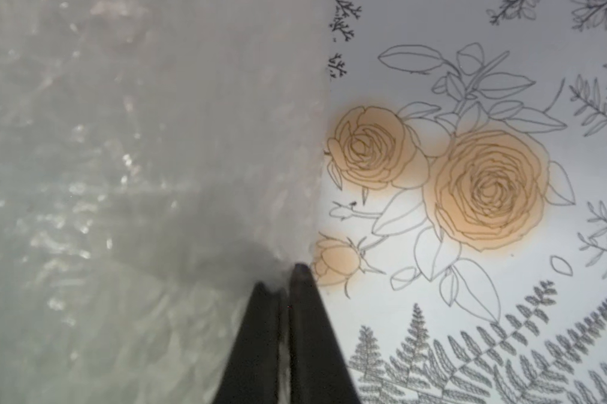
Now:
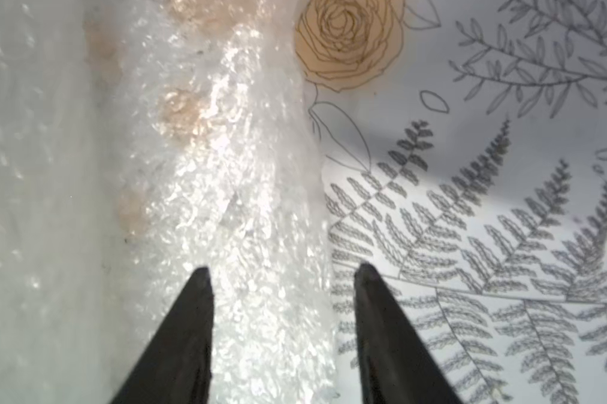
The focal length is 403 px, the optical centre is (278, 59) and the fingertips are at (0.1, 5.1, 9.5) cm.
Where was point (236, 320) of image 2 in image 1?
out of view
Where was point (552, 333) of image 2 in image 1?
out of view
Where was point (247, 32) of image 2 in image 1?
[402, 189]
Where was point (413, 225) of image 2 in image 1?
[529, 370]
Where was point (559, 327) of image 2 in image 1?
out of view
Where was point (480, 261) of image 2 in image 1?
[581, 401]
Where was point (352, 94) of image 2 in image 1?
[492, 254]
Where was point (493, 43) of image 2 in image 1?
out of view
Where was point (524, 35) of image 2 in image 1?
out of view
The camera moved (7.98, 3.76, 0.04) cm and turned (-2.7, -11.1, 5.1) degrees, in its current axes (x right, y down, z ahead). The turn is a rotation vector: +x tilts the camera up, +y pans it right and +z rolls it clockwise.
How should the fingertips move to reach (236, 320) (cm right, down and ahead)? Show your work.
Match in image 1: out of view, so can't triangulate
Estimated depth ≈ 13.9 cm
Right of the camera ≈ -1.4 cm
Down from the camera ≈ 8.4 cm
Offset = (right, down, depth) - fingertips = (-1.4, 8.4, 13.9) - (0.1, 5.1, 9.5) = (-1.5, 3.3, 4.4) cm
Would the fingertips close on that exact spot? no
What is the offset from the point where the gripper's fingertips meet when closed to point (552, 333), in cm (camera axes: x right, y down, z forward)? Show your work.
Match in image 1: out of view, so can't triangulate
Estimated depth ≈ 11.9 cm
Right of the camera ≈ 8.1 cm
Down from the camera ≈ 7.6 cm
Offset = (right, down, depth) - fingertips = (8.1, 7.6, 11.9) - (0.1, 5.1, 9.5) = (8.0, 2.5, 2.4) cm
Would the fingertips close on that exact spot? no
